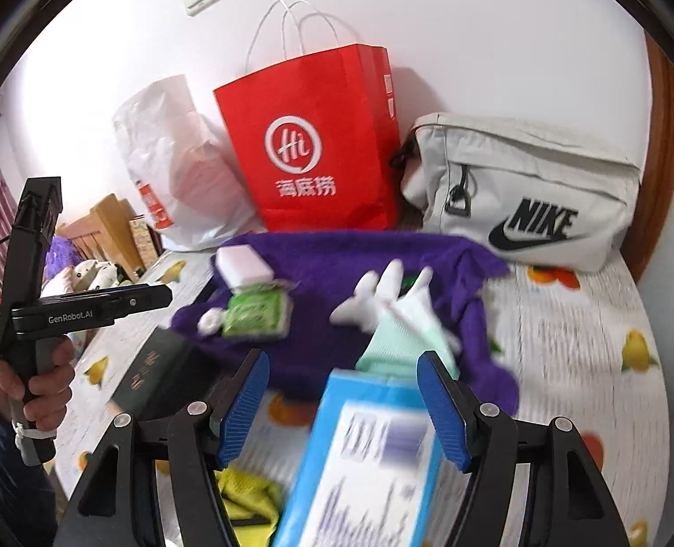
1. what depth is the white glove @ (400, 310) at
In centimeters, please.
23.4 cm
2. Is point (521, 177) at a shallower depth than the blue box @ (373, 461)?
no
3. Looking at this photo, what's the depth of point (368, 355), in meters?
0.190 m
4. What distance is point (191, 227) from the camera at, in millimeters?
424 mm
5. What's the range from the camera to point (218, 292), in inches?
14.0 in
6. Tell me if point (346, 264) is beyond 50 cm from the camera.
no
